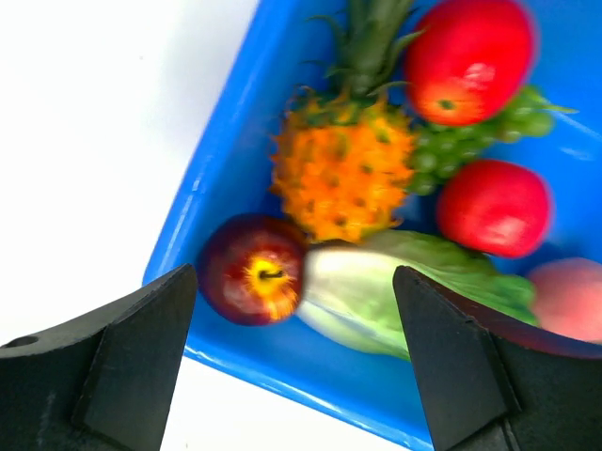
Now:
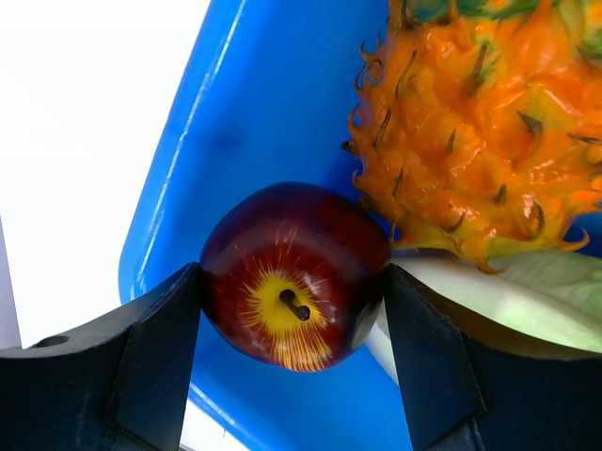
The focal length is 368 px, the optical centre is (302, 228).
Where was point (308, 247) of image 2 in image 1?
[273, 247]
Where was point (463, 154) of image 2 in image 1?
[340, 186]
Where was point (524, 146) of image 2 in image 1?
[366, 179]
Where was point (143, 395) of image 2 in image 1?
on the gripper
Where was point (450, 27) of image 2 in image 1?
[324, 129]
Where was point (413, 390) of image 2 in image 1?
on the gripper
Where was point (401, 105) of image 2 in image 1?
[305, 165]
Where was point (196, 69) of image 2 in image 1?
[198, 158]
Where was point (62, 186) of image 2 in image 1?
out of view
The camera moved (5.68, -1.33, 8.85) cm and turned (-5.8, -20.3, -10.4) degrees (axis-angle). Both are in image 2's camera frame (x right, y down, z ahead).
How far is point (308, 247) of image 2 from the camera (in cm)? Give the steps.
Match in image 1: (273, 247)
Lens distortion: small
With the camera's turn undone = (273, 247) rotated by (5.8, 20.3, 10.4) degrees = (406, 216)
Parallax in x = 406 - 308 = 98 px
Pixels from centre = 406 - 302 = 104 px
Depth = (focal length * move right - pixels from centre * move ahead) / parallax = (368 * 5.68 - 104 * 8.85) / 98 = (2090.24 - 920.4) / 98 = 1169.84 / 98 = 11.9 cm
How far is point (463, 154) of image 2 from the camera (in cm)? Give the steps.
Match in image 1: (340, 186)
Lens distortion: small
With the camera's turn undone = (340, 186) rotated by (5.8, 20.3, 10.4) degrees = (496, 162)
Parallax in x = 496 - 463 = 33 px
Pixels from centre = 496 - 302 = 194 px
Depth = (focal length * move right - pixels from centre * move ahead) / parallax = (368 * 5.68 - 194 * 8.85) / 33 = (2090.24 - 1716.9) / 33 = 373.34 / 33 = 11.3 cm
